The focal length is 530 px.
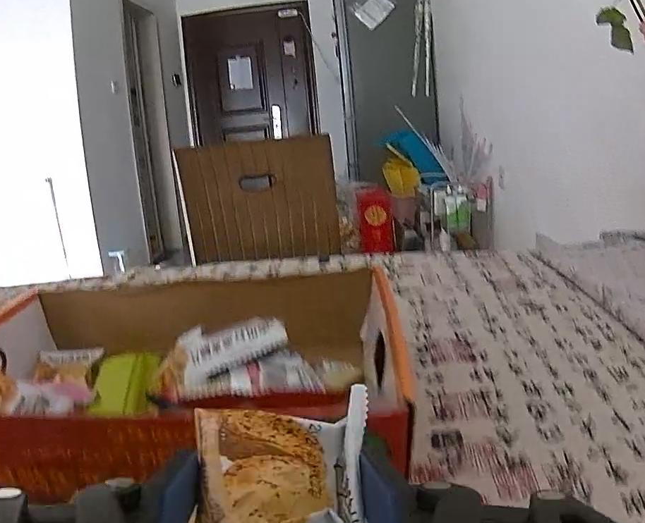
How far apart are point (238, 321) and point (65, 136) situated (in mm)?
2651

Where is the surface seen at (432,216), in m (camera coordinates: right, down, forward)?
(0.445, -0.188, 2.106)

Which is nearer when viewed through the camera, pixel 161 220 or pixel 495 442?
pixel 495 442

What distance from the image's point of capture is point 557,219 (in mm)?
1416

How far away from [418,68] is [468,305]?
2727 mm

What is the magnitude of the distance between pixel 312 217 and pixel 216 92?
377.8 cm

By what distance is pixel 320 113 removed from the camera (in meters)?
4.699

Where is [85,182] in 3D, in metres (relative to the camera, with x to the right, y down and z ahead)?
(-1.290, -0.472, 2.683)

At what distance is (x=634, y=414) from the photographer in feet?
1.027

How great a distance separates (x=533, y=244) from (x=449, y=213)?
0.432m

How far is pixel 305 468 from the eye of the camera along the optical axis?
12.4cm

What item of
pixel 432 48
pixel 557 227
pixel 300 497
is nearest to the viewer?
pixel 300 497

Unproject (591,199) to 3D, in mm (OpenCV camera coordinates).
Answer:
(669, -172, 1185)

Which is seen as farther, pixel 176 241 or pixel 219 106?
pixel 219 106

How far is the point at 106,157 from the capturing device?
2.972 meters

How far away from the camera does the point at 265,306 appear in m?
0.446

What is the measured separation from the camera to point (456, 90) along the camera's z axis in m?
2.506

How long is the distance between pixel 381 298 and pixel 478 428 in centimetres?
11.4

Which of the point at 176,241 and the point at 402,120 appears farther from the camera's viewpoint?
the point at 176,241

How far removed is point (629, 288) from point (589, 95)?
0.798 metres

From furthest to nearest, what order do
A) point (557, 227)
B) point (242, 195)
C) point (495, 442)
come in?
point (557, 227) > point (242, 195) > point (495, 442)

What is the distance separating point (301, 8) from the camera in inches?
174.83

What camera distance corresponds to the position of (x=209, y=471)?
12.0cm
